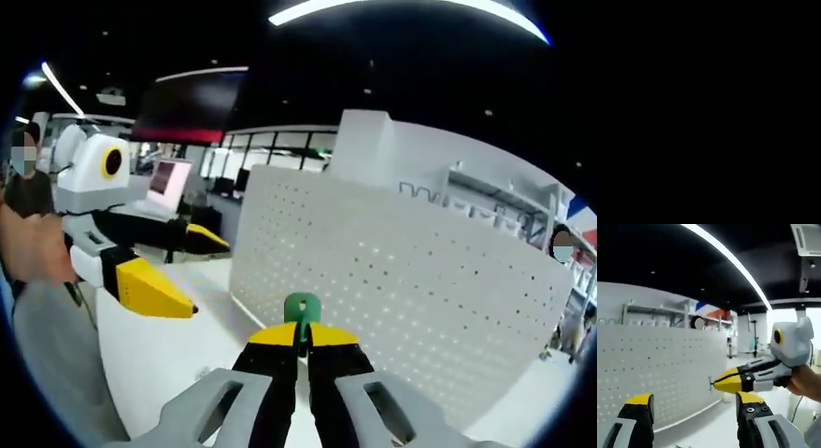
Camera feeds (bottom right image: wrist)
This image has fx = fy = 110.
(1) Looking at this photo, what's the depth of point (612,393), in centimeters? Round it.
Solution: The camera is 18 centimeters from point (612,393).
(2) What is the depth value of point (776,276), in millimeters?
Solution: It's about 2555 millimeters away.
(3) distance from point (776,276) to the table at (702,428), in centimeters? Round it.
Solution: 379 centimeters or so.
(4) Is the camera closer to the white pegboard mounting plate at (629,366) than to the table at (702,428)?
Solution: Yes
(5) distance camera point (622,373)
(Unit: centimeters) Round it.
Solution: Its depth is about 21 centimeters.
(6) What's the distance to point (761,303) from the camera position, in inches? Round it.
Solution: Approximately 171 inches.
